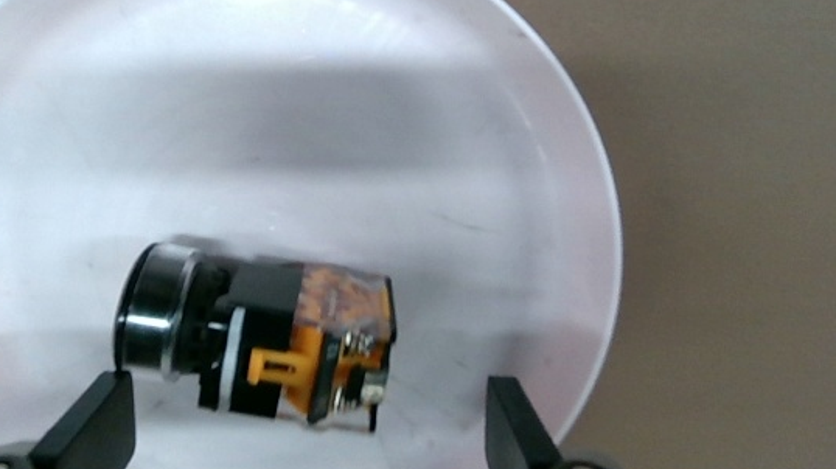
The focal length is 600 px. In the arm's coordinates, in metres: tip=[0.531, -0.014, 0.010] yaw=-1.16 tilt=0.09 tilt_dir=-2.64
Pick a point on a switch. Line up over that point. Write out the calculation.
Switch: pixel (274, 334)
Spot straight below the gripper: (315, 390)
Gap right in the image ≈ -0.008 m
Gap up in the image ≈ 0.026 m
Image right, in the arm's axes = (cos(yaw), sin(yaw)) = (cos(-1.16), sin(-1.16)) = (0.399, -0.917)
Image up, in the arm's axes = (-sin(yaw), cos(yaw)) = (0.917, 0.399)
Move = gap right × image right + gap up × image up = -0.008 × (0.399, -0.917) + 0.026 × (0.917, 0.399) = (0.021, 0.018) m
Goal = tip + move = (0.531, -0.014) + (0.021, 0.018) = (0.552, 0.004) m
Distance to move = √(0.021² + 0.018²) = 0.028 m
Lined up to begin with (within 0.02 m)? 0.028 ≥ 0.02, so no
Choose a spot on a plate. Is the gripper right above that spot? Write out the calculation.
Plate: pixel (258, 109)
Spot straight below the gripper: (315, 390)
Gap right in the image ≈ -0.014 m
Gap up in the image ≈ 0.076 m
Image right, in the arm's axes = (cos(yaw), sin(yaw)) = (cos(-1.16), sin(-1.16)) = (0.399, -0.917)
Image up, in the arm's axes = (-sin(yaw), cos(yaw)) = (0.917, 0.399)
Move = gap right × image right + gap up × image up = -0.014 × (0.399, -0.917) + 0.076 × (0.917, 0.399) = (0.064, 0.043) m
Goal = tip + move = (0.531, -0.014) + (0.064, 0.043) = (0.595, 0.029) m
Distance to move = √(0.064² + 0.043²) = 0.077 m
Lined up (within 0.02 m)? 0.077 ≥ 0.02, so no
